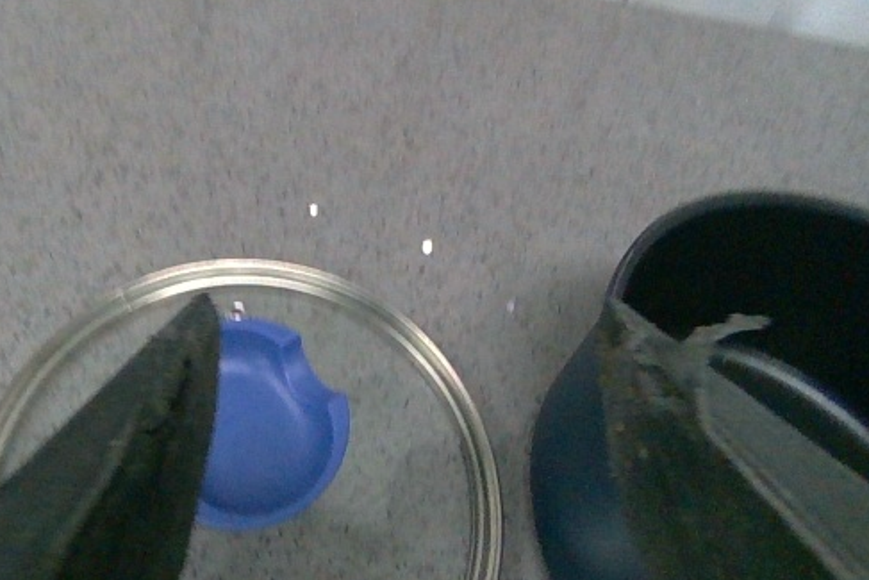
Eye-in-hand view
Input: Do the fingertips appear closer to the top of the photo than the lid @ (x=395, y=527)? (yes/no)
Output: yes
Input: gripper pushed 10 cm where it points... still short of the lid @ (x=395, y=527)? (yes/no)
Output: no
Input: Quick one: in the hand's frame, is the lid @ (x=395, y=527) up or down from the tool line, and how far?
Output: down 14.0 cm
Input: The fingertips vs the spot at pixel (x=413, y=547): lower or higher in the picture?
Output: higher
